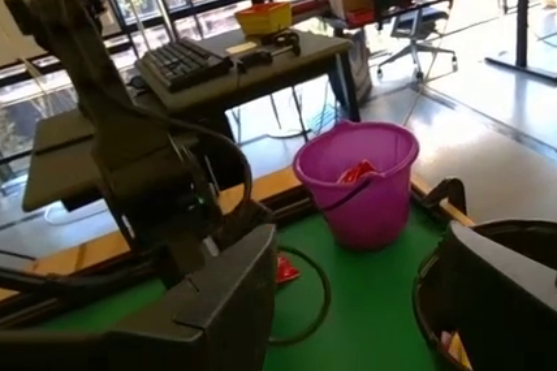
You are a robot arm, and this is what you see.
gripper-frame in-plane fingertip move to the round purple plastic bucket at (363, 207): right 3.7 centimetres; down 17.2 centimetres
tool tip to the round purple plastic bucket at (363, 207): 41.5 centimetres
